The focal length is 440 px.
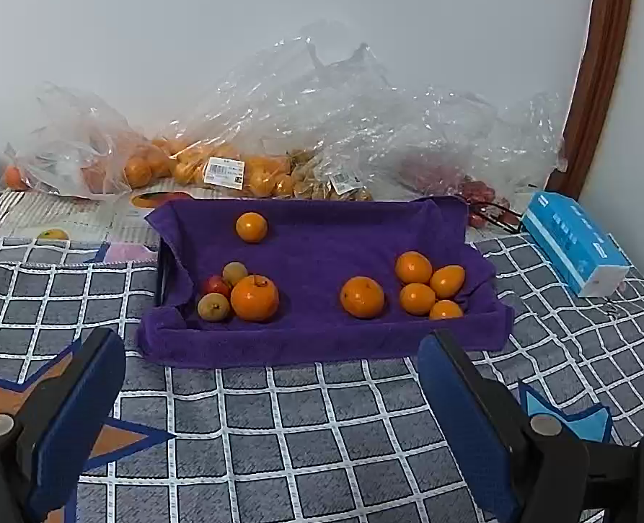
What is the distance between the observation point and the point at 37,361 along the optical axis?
31.2 cm

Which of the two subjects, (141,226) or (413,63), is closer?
(141,226)

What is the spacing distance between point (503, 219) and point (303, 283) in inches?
13.58

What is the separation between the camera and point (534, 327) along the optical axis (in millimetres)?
438

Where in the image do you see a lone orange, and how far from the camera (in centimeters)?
(251, 226), 48.3 centimeters

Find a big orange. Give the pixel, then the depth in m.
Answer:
(254,297), 0.383 m

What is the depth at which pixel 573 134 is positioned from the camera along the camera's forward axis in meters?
0.73

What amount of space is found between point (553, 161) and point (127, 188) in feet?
2.07

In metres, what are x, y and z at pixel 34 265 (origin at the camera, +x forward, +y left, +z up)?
(0.397, 0.301, -0.010)

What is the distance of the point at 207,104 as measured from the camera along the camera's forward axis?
554mm

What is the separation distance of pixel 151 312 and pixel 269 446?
0.14 meters

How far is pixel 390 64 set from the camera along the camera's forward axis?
622mm

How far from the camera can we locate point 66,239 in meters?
0.44

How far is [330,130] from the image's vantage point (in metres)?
0.58

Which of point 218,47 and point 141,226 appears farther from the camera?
point 218,47

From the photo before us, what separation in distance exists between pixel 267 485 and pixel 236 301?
6.55 inches

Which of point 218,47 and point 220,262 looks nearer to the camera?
point 220,262

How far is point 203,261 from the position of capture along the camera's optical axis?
45.5 centimetres

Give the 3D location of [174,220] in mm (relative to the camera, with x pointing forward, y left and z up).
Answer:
(452, 156, 42)

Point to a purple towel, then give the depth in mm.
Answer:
[323, 330], 362 mm
